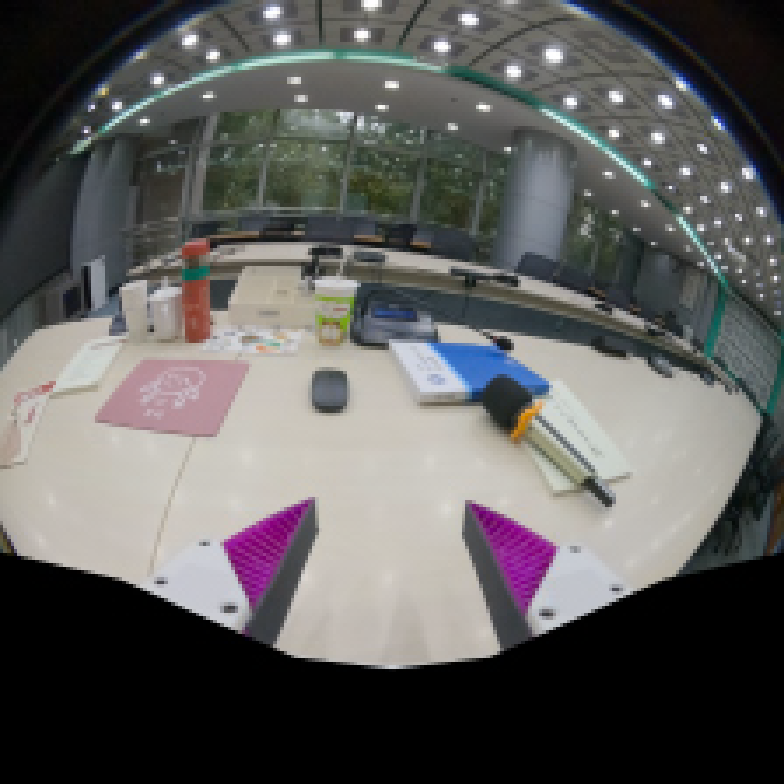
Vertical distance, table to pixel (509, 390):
6.7 centimetres
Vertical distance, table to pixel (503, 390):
6.4 centimetres
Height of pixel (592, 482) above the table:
2.9 centimetres
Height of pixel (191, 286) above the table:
12.6 centimetres
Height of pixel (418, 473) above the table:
0.0 centimetres
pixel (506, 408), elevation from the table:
4.7 centimetres
